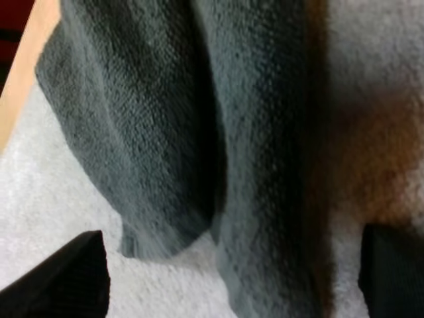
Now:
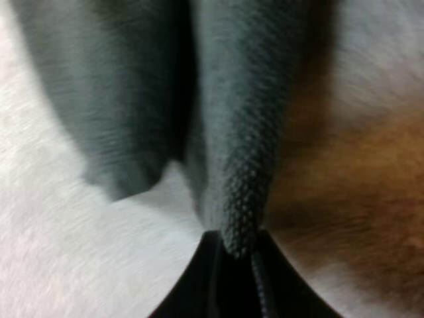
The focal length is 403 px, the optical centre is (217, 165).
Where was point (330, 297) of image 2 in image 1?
out of view
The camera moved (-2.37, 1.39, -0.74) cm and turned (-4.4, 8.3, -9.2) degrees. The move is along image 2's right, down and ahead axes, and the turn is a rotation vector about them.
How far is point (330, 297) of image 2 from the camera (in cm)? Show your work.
Same point in image 1: out of view, so can't triangulate
Depth: about 13.9 cm
